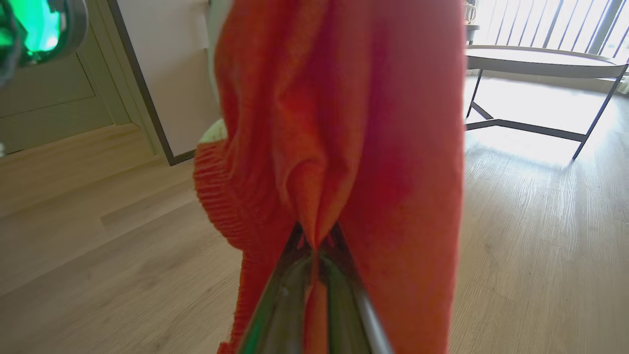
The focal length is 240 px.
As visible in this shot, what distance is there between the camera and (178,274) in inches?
27.77

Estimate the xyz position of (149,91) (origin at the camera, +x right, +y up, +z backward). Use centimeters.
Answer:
(-77.5, 40.0, -112.3)

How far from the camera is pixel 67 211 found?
99.5 centimetres

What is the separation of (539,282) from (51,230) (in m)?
1.639

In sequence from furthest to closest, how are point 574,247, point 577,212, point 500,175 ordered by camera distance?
point 500,175 → point 577,212 → point 574,247

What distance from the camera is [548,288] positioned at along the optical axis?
1.967 ft

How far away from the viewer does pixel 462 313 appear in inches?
22.26

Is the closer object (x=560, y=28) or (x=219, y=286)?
(x=219, y=286)

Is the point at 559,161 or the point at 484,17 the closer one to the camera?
the point at 559,161

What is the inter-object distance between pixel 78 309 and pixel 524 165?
173.5cm

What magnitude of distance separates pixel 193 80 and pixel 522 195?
5.178ft

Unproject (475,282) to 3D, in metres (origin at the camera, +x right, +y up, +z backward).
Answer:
(0.429, -0.283, -0.633)

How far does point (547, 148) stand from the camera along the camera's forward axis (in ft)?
4.031

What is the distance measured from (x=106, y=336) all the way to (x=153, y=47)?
3.676ft

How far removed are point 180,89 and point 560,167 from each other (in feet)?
6.093

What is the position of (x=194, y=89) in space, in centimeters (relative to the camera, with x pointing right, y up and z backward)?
(-62.9, 45.5, -126.8)

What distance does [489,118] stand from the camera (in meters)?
1.368

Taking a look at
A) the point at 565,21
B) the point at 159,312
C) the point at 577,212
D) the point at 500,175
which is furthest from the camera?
the point at 565,21

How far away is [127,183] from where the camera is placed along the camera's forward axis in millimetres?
1160

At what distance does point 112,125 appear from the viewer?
6.167 ft

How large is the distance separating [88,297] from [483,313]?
1041 millimetres

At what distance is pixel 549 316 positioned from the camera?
1.778 feet

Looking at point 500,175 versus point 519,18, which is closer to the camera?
point 500,175
